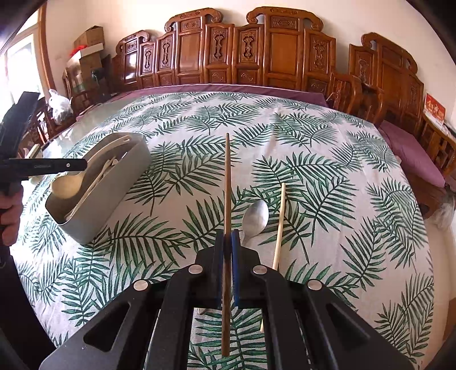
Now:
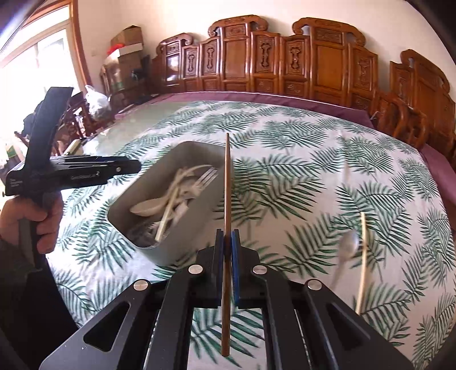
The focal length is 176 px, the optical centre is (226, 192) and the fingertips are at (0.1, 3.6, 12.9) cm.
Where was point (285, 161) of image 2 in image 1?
[204, 141]
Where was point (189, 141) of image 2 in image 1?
[116, 133]
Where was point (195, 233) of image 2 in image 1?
[110, 213]
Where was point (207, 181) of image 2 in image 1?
[115, 165]
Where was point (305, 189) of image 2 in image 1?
[216, 165]
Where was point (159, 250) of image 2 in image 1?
[78, 228]
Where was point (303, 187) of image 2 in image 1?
[215, 162]
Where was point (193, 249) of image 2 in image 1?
[106, 228]
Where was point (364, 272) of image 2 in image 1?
[279, 249]
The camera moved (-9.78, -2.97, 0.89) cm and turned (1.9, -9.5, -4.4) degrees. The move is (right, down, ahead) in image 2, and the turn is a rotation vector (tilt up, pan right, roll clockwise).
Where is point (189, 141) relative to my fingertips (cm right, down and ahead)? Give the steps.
Same point in image 1: (116, 133)
Lens distortion: too large to triangulate
Estimated depth ≈ 32.2 cm
Right of the camera ≈ -7.1 cm
Down from the camera ≈ -9.6 cm
From the fingertips = (right, down, depth) - fingertips = (-7.1, -9.6, 32.2) - (0.1, 3.6, 12.9) = (-7.2, -13.2, 19.3) cm
If I closed now, would that point be between the fingertips? no
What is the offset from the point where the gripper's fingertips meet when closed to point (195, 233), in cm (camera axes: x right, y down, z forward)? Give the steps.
Same point in image 1: (110, 213)
Lens distortion: too large to triangulate
Estimated depth ≈ 23.5 cm
Right of the camera ≈ -4.4 cm
Down from the camera ≈ 5.7 cm
From the fingertips = (right, down, depth) - fingertips = (-4.4, 5.7, 23.5) - (0.1, 3.6, 12.9) = (-4.5, 2.1, 10.6) cm
If I closed now, would that point be between the fingertips? no
